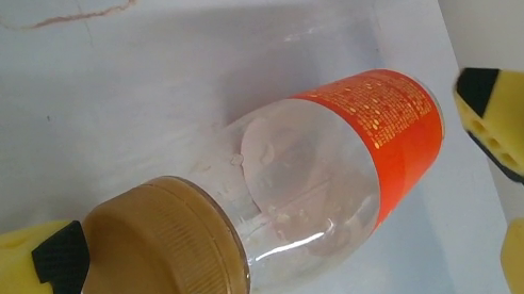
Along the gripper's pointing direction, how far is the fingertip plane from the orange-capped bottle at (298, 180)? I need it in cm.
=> About 3.0 cm.
